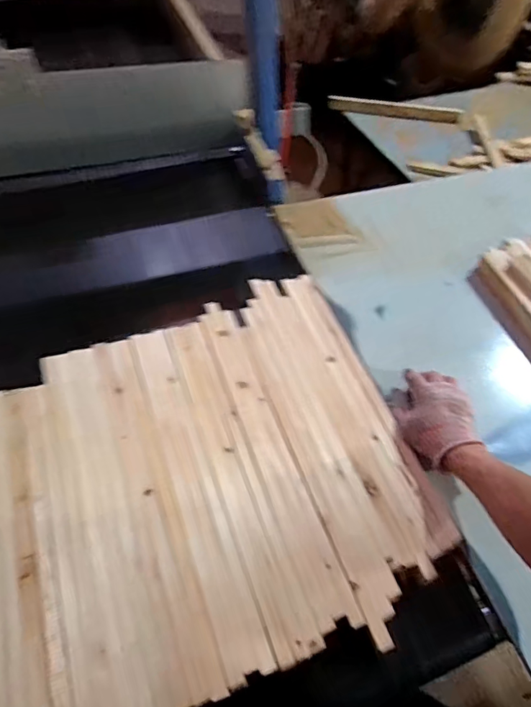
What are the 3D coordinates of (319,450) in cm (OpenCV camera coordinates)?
(7.3, 13.2, 60.3)

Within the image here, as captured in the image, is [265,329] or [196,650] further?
[265,329]

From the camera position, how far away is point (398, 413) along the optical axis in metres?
0.630

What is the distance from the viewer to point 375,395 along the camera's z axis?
655 mm

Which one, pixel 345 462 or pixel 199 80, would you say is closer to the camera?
pixel 345 462

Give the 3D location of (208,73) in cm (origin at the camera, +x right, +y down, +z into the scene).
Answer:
(-11.5, -60.9, 111.6)

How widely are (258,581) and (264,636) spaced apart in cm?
5.7

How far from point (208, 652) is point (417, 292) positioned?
2.074 ft

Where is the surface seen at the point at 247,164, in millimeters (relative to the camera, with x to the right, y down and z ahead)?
(-33, -422, 1118)

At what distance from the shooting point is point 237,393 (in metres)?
0.669

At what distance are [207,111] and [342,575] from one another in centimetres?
104.0

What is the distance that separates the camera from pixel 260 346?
28.33 inches

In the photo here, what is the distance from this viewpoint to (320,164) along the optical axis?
3.682 feet

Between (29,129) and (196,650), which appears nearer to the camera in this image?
(196,650)

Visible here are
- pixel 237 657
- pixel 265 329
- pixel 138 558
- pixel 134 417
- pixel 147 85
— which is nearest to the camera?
pixel 237 657

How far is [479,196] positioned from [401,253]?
0.346 metres

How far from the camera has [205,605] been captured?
19.41 inches

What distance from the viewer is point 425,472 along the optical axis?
56.8 cm

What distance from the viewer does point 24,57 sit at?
0.934 m

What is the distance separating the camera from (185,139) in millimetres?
1123

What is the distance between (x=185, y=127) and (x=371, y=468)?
89.6 cm

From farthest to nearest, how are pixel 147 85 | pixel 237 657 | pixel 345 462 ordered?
1. pixel 147 85
2. pixel 345 462
3. pixel 237 657

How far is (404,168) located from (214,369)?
46.66 inches
